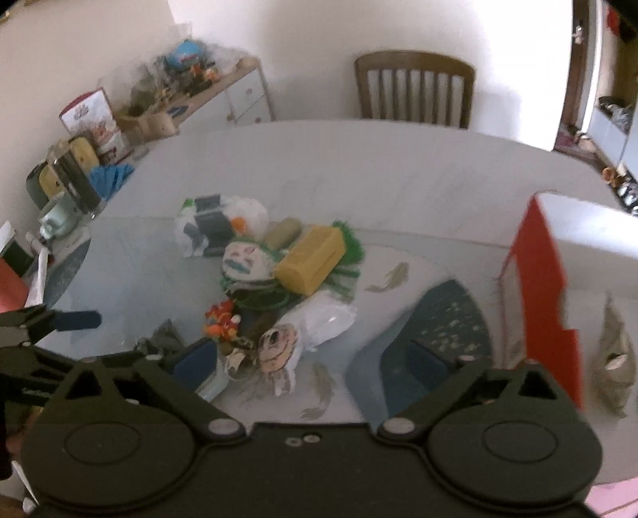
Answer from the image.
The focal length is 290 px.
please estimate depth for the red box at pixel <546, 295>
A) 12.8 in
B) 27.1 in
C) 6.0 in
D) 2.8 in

C

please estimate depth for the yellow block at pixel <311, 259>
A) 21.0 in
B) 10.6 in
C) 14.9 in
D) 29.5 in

B

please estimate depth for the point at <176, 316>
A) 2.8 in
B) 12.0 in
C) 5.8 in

B

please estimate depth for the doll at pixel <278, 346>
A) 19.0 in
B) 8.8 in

B

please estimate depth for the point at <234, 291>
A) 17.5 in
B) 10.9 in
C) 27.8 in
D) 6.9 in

B

